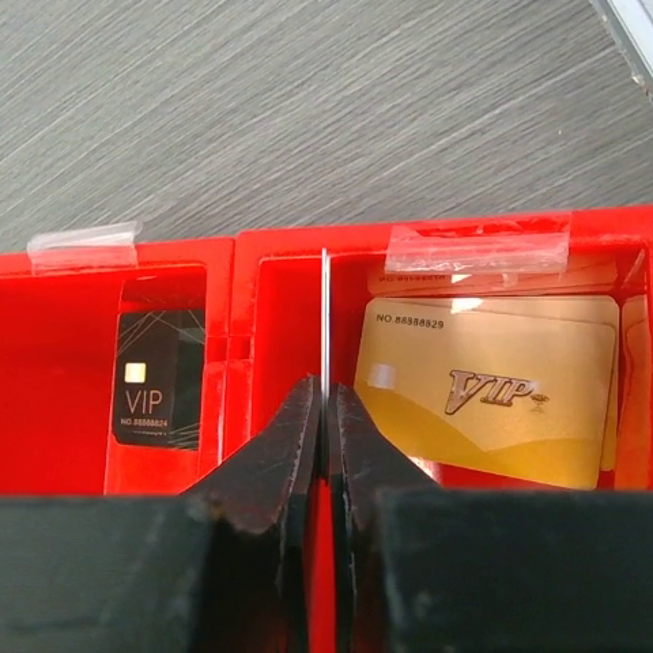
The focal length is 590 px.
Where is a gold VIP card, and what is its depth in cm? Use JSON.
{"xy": [480, 381], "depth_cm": 20.3}
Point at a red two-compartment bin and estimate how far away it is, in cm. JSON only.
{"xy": [27, 442], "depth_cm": 23.9}
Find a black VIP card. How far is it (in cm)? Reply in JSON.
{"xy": [159, 359], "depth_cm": 26.0}
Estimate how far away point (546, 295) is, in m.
0.197
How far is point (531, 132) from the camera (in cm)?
22.8
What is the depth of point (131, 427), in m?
0.262
